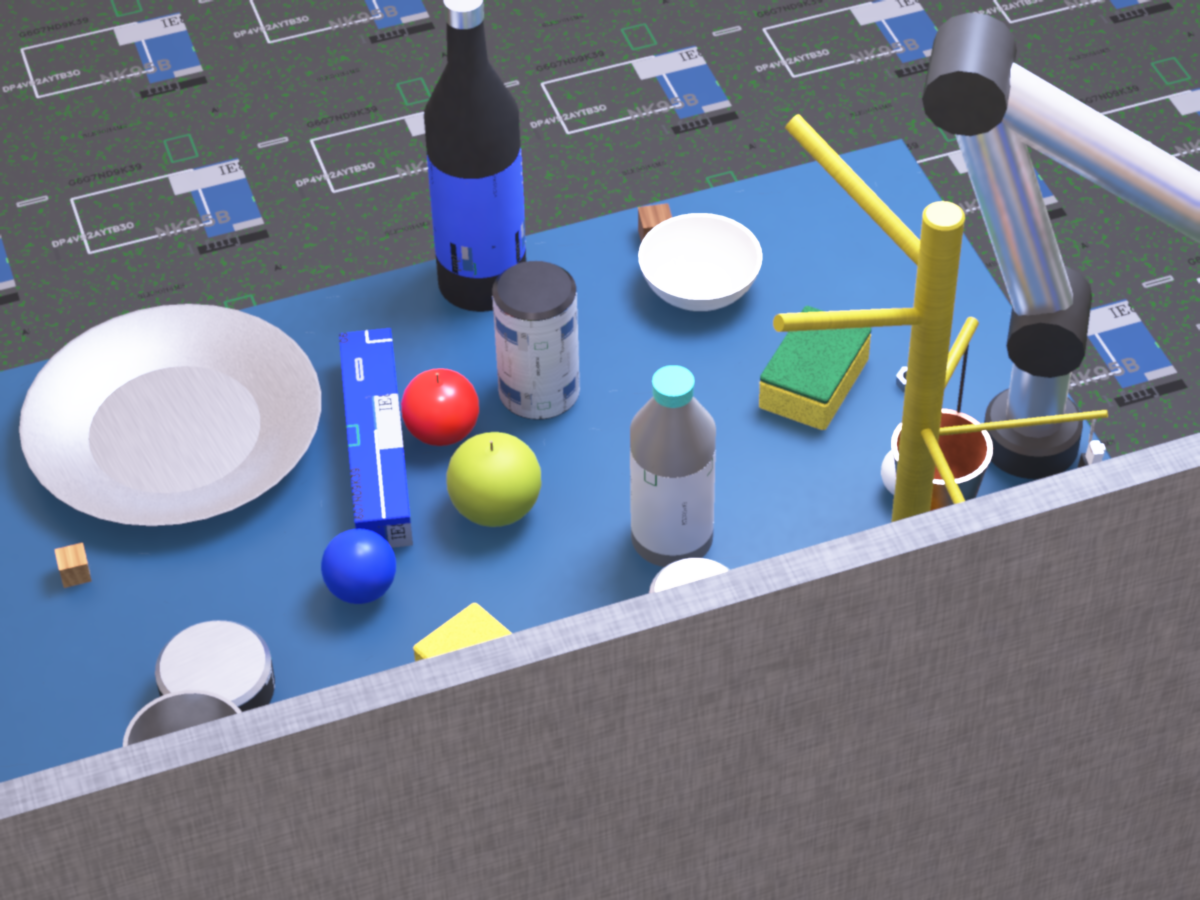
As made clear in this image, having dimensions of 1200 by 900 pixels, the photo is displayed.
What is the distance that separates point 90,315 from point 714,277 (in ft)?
4.53

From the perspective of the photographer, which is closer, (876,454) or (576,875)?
(576,875)

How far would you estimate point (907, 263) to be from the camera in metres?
2.26

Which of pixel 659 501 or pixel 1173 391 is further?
pixel 1173 391

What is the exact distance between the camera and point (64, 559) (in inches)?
79.80

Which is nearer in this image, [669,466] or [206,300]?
[669,466]

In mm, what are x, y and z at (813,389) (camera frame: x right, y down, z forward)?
(170, -48, 2111)

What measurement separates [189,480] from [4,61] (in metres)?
1.81

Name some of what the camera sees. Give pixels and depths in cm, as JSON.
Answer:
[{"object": "bottle", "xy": [473, 166], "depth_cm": 210.6}]

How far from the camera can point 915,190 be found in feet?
7.61

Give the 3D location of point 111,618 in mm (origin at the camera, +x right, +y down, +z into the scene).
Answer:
(-371, 128, 2016)

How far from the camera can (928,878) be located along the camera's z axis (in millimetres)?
1554

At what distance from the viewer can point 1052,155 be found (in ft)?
6.20

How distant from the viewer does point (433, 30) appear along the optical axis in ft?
12.38

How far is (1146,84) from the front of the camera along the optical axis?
367.0 centimetres

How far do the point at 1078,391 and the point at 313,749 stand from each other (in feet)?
7.11

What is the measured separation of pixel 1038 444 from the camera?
2.07 meters

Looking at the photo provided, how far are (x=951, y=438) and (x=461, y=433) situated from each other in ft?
1.31
